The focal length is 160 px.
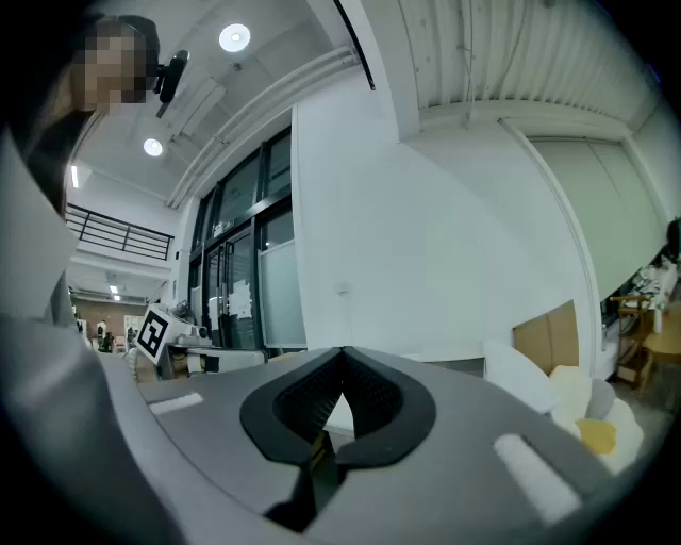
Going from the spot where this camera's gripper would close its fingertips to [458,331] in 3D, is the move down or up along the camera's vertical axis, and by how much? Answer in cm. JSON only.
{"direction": "down", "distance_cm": 33.6}

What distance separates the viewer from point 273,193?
2.03 metres

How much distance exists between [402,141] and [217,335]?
3.44 meters

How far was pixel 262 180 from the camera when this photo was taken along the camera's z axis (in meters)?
2.40

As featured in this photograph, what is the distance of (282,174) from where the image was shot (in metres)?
2.30

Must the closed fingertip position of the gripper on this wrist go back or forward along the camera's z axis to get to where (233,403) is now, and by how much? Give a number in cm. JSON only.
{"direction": "back", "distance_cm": 6.6}

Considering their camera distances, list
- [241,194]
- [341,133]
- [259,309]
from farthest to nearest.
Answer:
[241,194]
[259,309]
[341,133]

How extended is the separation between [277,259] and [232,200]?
2.02m

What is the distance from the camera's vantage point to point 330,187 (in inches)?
54.59

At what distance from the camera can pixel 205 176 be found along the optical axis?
2.93 meters

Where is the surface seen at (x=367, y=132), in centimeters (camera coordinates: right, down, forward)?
(26.3, -141.7, 135.6)

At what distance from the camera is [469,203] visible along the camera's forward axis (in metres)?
0.92

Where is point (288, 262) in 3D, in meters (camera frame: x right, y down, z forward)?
(-0.622, -0.082, 1.820)

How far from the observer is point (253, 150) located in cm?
277.7

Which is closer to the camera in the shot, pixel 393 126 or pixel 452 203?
pixel 452 203

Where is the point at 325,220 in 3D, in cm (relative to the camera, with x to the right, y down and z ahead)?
(-14.7, -41.6, 133.9)

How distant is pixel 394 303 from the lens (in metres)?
1.02

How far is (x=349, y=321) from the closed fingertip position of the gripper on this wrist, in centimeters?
105.6

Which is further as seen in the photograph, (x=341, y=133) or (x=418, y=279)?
(x=341, y=133)

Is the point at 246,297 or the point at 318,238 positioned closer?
the point at 318,238

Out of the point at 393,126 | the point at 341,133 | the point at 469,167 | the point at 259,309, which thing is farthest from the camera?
the point at 259,309

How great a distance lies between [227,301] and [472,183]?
315.5 cm

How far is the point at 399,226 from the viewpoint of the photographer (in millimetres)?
1095

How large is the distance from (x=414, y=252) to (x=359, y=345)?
2.436 feet

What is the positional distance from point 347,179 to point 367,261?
2.586 feet

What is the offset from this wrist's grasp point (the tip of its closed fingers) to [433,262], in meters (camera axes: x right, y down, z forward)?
(0.606, -0.099, 0.864)

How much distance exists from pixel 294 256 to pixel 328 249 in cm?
68.9
